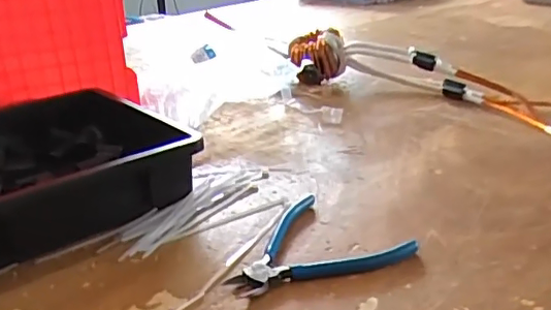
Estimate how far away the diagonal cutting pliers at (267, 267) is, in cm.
46.6
